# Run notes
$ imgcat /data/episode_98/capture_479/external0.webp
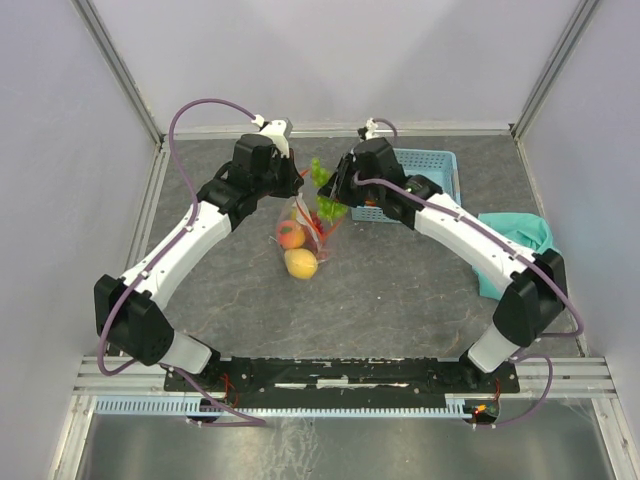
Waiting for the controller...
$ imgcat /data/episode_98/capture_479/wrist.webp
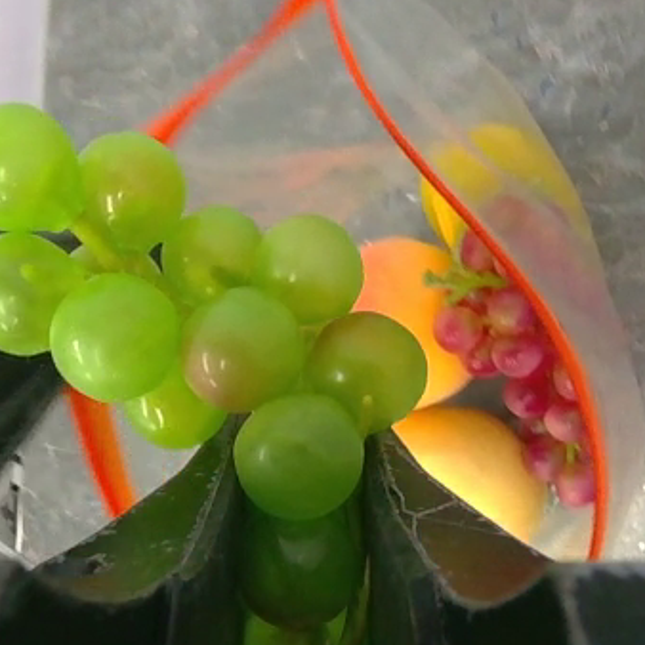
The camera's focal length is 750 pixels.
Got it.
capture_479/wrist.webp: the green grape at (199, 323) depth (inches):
4.4
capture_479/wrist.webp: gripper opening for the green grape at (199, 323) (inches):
0.7
